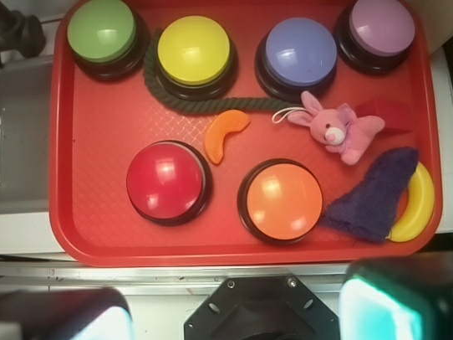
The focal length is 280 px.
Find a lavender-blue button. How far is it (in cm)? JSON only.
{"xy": [301, 54], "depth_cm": 25.8}
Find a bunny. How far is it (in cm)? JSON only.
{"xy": [346, 134], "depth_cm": 26.2}
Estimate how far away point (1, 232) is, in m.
0.295
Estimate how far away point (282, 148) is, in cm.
29.1
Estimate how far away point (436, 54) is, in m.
0.301
